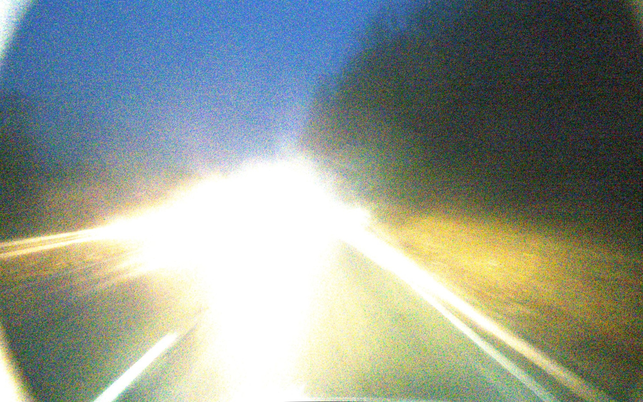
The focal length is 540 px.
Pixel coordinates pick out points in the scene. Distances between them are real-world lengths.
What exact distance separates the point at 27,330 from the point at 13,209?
128ft

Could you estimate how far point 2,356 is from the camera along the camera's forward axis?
17.0ft

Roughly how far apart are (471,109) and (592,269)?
18.1 m

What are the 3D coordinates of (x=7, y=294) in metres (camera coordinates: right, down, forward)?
(-5.21, 1.50, 8.83)

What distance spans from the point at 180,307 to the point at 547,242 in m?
6.54

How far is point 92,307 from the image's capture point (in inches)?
307

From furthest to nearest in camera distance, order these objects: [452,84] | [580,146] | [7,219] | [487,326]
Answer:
[7,219]
[452,84]
[580,146]
[487,326]

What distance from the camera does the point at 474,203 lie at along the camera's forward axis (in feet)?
57.2

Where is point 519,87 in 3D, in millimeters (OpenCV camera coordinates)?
(6528, -3543, 18260)

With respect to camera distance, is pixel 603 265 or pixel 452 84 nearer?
pixel 603 265

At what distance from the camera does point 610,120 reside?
38.3ft

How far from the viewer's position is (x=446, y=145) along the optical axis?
29226mm

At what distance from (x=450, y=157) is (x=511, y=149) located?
931 cm

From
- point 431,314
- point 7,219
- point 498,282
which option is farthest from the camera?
point 7,219

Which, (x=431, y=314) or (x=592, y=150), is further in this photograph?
(x=592, y=150)

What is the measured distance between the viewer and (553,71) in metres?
14.8

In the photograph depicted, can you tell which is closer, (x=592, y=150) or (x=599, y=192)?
(x=599, y=192)

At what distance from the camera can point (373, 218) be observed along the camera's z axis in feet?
110

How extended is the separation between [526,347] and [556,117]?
1073cm

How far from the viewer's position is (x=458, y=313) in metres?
7.61

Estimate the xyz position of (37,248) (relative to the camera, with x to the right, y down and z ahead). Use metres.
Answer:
(-5.84, 0.97, 10.89)

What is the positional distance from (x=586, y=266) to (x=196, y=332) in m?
5.59

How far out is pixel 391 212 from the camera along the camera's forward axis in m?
31.5
